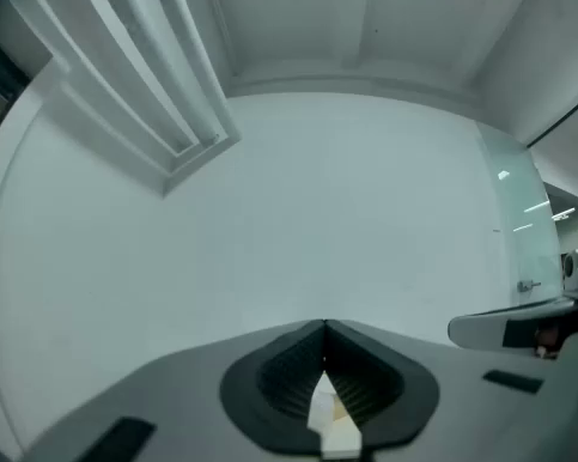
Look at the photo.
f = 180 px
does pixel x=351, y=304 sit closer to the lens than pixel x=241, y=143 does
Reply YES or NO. YES
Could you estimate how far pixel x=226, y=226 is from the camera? 95.0 centimetres
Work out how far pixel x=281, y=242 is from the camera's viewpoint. 89.4 centimetres
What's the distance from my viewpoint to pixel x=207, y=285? 88.2 centimetres
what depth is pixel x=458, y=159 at 89.3 centimetres
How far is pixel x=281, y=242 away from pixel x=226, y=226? 30.8 centimetres
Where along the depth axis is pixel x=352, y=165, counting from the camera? 95.9 centimetres
